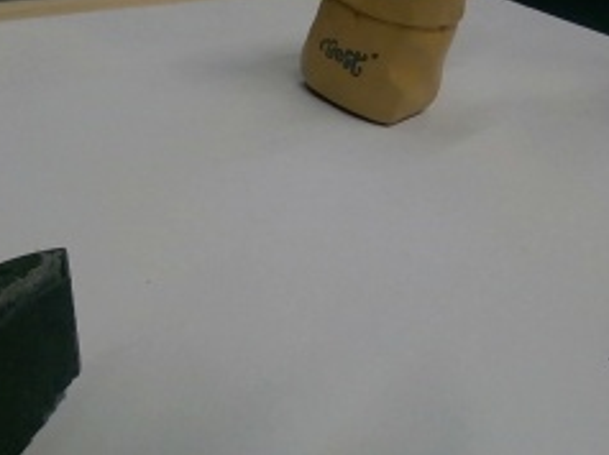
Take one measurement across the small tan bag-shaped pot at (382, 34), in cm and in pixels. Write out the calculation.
Physical size ~ 7.5 cm
Edges: (318, 14), (443, 57)
Size in the image = sqrt((443 - 318)**2 + (57 - 14)**2) = 132 px
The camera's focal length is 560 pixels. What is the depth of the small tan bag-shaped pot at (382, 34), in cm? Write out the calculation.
Distance from the camera = focal length * physical size / size in the image = 560 * 7.5 / 132 = 31.8 cm
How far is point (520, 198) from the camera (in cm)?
28.8
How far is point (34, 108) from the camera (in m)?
0.277
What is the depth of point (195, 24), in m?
0.410
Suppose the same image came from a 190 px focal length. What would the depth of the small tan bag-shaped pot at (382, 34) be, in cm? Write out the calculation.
Distance from the camera = focal length * physical size / size in the image = 190 * 7.5 / 132 = 10.8 cm
